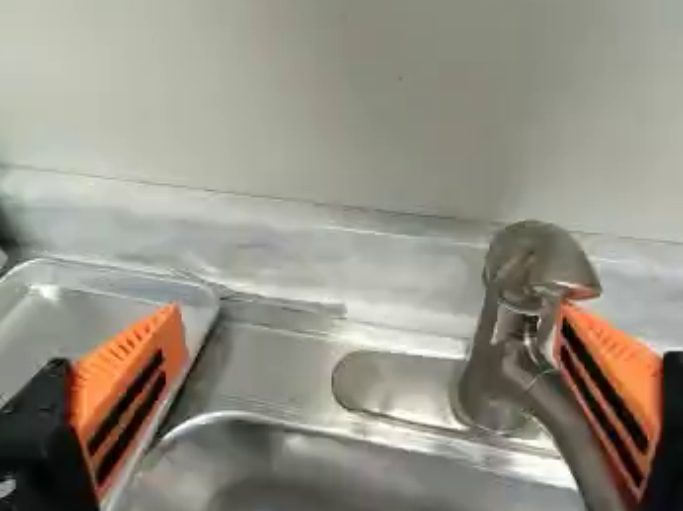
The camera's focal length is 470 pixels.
Which has more distance from the camera: the faucet at (496, 328) or the shallow metal tray at (14, 367)? Return JSON. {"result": "shallow metal tray"}
what depth is the spot at (453, 411) at
Use centimeters. Return JSON. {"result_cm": 38.1}
Determine the additional camera distance of the spot at (275, 218) over the spot at (632, 393). Use centimeters. Return JSON. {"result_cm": 29.2}
For the spot at (389, 231) and the spot at (354, 75), how much farther from the camera is the first? Use centimeters. Return JSON. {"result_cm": 8.3}
the depth at the spot at (636, 273)? Use centimeters. Return JSON. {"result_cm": 35.8}
Estimate how far the spot at (520, 427) lies from the faucet at (496, 328) in the physical scene. Use centimeters. Return JSON. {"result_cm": 12.4}
